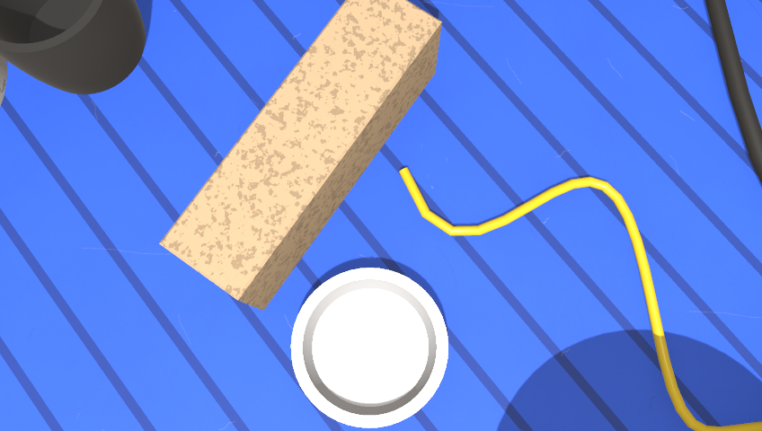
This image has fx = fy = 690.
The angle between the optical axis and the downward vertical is 12 deg.
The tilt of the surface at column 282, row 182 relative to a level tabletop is 0 deg.
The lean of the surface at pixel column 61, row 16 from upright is 90 deg.
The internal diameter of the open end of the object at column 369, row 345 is 4.5 cm.
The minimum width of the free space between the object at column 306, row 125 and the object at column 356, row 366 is 1.2 cm.
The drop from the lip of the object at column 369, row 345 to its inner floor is 0.7 cm.
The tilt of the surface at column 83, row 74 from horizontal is 86 deg.
